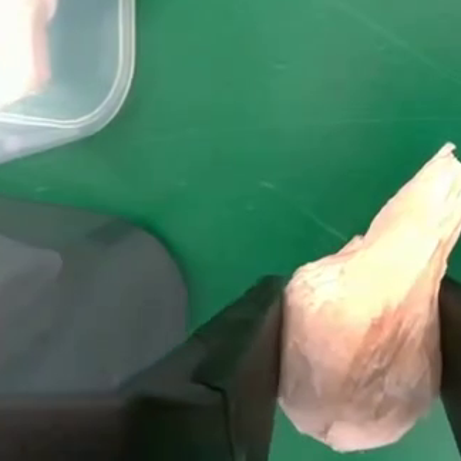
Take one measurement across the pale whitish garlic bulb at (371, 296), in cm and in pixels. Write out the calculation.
Physical span ≈ 5.3 cm
Edge pixels: (336, 450), (394, 196)
Span in the image = sqrt((394 - 336)^2 + (450 - 196)^2) = 261 px
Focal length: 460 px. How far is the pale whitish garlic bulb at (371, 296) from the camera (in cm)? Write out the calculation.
Distance from the camera = focal length * physical span / span in the image = 460 * 5.3 / 261 = 9.3 cm
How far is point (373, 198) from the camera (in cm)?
11.5
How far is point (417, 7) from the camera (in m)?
0.10
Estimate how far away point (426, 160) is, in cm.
11.0
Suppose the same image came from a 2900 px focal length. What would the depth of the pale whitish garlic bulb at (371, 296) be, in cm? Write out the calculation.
Distance from the camera = focal length * physical span / span in the image = 2900 * 5.3 / 261 = 58.9 cm
